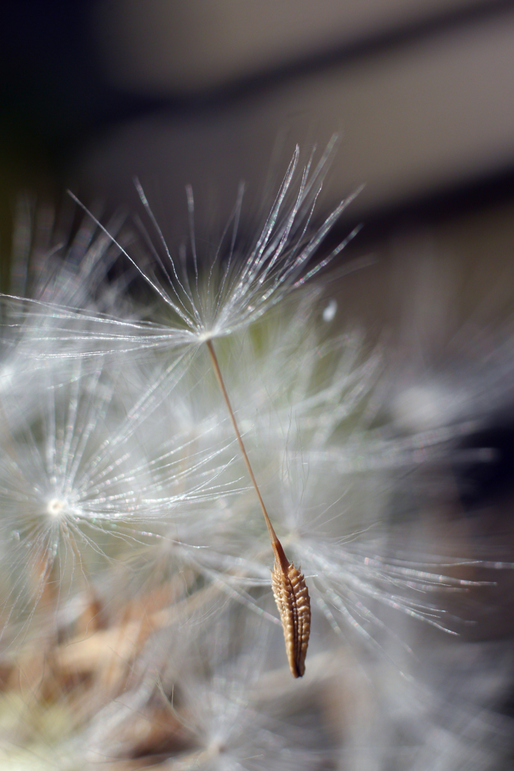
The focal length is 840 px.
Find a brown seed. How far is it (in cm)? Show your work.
Pixel: (282, 567)
Opposite edges: (211, 340), (302, 673)
Apparent size = √((302 - 211)² + (673 - 340)²) = 345 px
Actual size ≈ 1.1 cm
Depth = focal length · actual size / apparent size = 840 · 1.1 / 345 = 2.7 cm
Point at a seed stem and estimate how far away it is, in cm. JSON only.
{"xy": [245, 458], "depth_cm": 2.5}
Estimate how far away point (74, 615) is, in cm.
3.3
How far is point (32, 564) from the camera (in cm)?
3.3
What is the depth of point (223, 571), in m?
0.035
